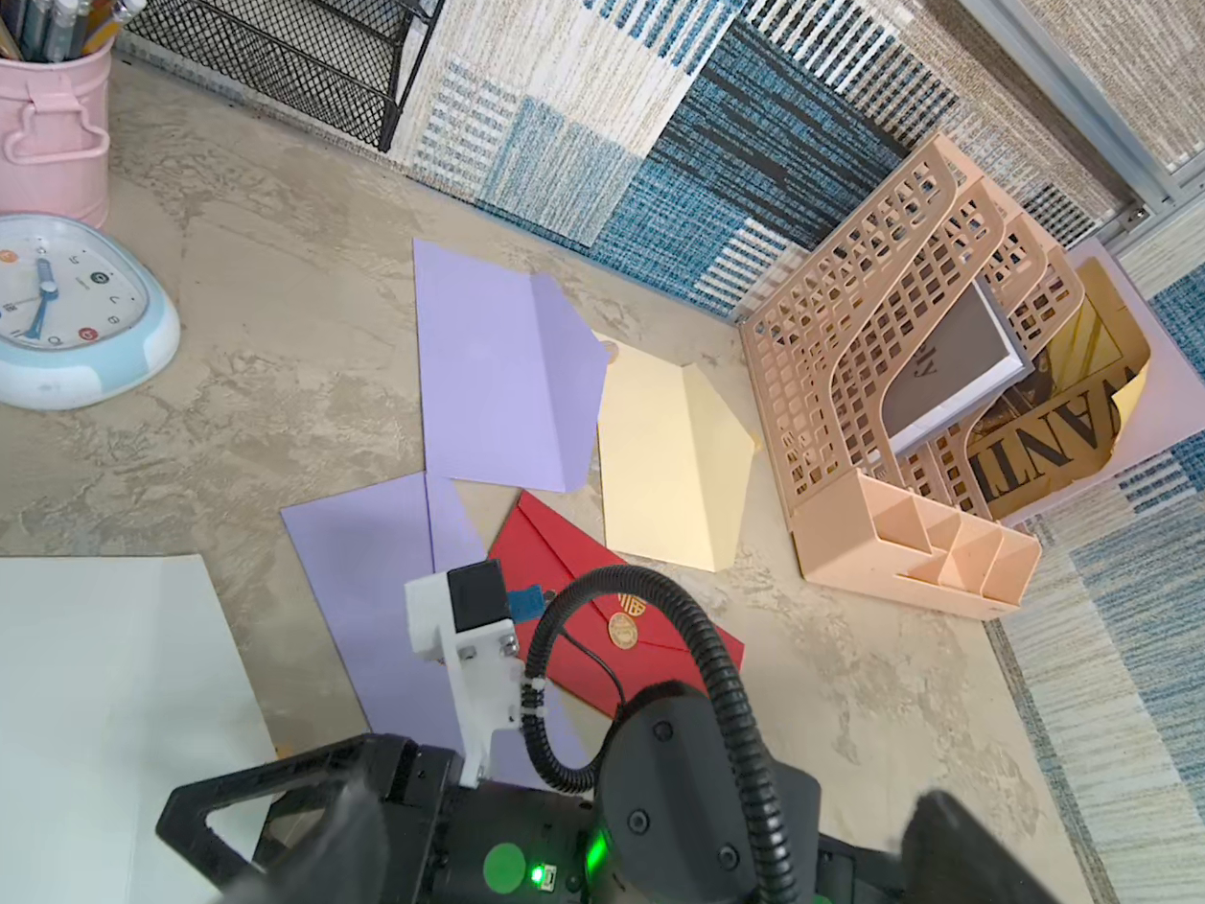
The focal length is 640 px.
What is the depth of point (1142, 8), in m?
0.567
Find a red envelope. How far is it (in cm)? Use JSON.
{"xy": [546, 552], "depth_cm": 45.9}
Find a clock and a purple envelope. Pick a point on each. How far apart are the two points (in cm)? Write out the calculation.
Clock: at (35, 312), depth ~ 31.9 cm
Purple envelope: at (515, 360), depth ~ 53.7 cm
Offset across the image ~ 19.1 cm
Depth offset = 53.7 - 31.9 = 21.8 cm
Distance = sqrt(offset across the image**2 + depth offset**2) = sqrt(19.1**2 + 21.8**2) = 29.0 cm
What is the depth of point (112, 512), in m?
0.325
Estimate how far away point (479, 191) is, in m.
0.613
